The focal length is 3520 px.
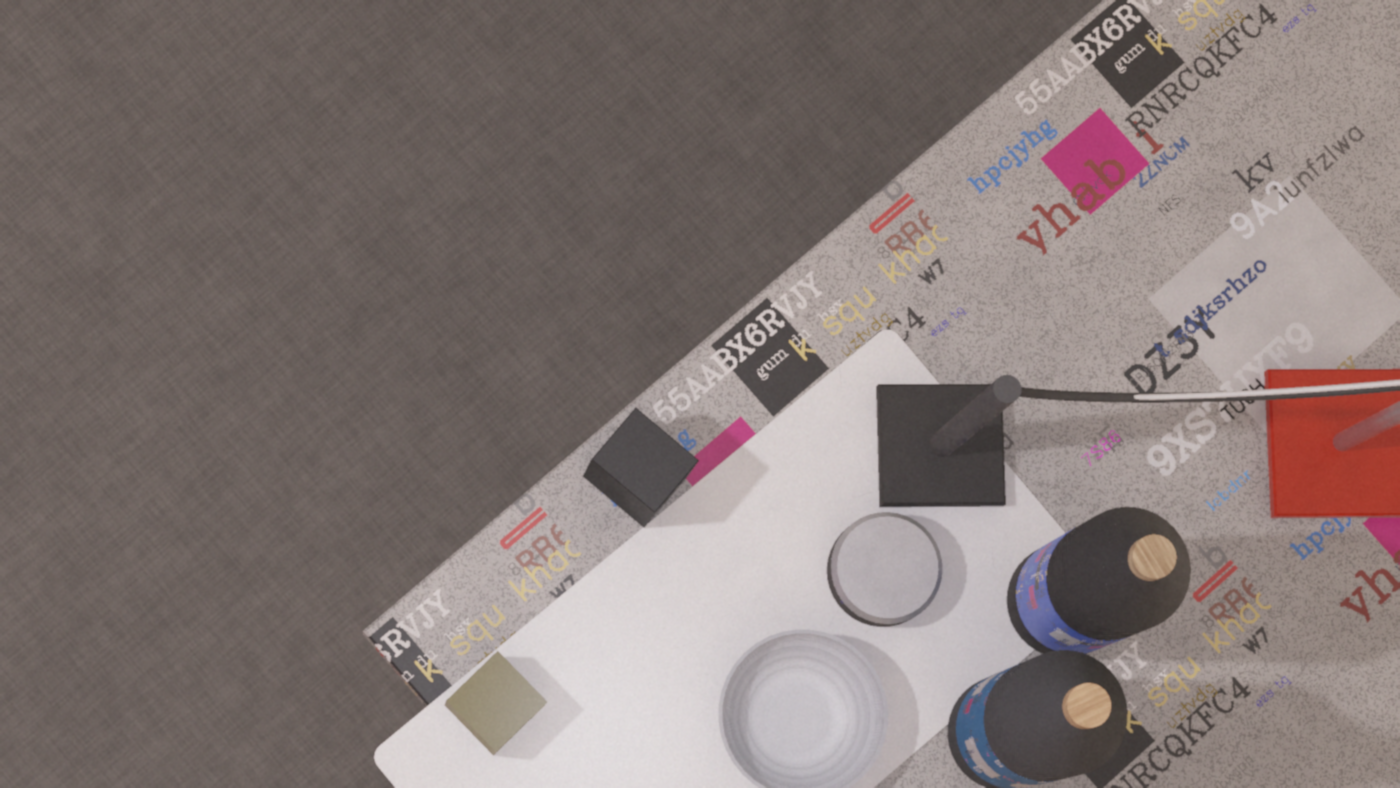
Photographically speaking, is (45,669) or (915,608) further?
(45,669)

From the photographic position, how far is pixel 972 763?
8.561ft

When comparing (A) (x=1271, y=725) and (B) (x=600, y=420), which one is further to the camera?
(B) (x=600, y=420)

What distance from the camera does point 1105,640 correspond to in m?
2.534

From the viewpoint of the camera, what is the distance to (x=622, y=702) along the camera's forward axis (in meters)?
2.650

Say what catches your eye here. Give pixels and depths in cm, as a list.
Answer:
- can (884, 569): 265.0 cm
- box (640, 467): 258.2 cm

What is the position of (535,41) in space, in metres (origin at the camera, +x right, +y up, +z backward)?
(-0.159, 0.341, -3.406)

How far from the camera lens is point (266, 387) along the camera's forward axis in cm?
332.7

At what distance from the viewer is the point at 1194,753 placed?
2689mm

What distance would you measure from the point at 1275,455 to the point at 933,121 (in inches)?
31.99

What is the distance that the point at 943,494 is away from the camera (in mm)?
2684

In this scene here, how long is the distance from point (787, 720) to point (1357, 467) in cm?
48.5

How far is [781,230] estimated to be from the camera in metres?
3.400

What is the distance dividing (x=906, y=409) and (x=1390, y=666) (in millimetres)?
425

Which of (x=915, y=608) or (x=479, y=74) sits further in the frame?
(x=479, y=74)

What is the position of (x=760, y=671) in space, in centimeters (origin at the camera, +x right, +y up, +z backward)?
(4.6, -20.9, -265.3)

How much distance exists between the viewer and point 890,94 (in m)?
3.432

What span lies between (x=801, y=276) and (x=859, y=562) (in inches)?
9.12
